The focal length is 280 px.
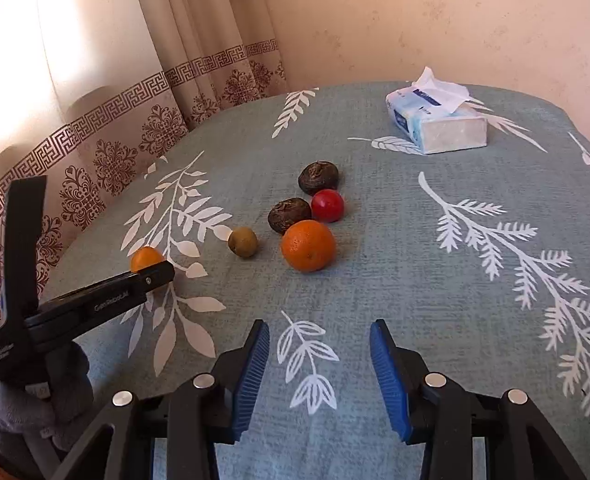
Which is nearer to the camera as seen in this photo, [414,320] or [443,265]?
[414,320]

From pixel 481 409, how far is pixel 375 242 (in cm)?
16.8

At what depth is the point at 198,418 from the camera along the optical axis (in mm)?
60

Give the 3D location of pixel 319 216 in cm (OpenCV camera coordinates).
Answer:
(2.1, -2.1, 24.9)

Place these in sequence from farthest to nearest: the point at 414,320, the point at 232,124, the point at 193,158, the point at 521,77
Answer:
the point at 521,77 → the point at 232,124 → the point at 193,158 → the point at 414,320

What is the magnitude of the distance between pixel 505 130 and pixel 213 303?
0.42m

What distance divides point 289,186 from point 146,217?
0.669 ft

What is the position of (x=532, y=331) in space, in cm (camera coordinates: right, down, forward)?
(14.9, 5.6, 12.5)

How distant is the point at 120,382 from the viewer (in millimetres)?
177

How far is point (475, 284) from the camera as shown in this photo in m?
0.16

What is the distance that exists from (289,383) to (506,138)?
1.241 feet

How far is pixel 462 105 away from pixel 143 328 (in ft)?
1.34

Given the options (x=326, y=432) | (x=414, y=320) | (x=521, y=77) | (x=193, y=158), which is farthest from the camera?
(x=521, y=77)

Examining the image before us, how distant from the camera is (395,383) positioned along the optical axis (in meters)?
0.07

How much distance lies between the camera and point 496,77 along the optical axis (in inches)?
28.88

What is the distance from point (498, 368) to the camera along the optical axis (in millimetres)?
119

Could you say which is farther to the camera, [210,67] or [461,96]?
[210,67]

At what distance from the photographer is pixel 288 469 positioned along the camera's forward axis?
4.49 inches

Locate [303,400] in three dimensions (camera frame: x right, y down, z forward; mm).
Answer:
(4, 92, 145)

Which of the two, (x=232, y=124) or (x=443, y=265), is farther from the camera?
(x=232, y=124)

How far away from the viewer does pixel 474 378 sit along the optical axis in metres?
0.12

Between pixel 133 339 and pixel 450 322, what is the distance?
251 mm

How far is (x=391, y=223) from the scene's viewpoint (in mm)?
230
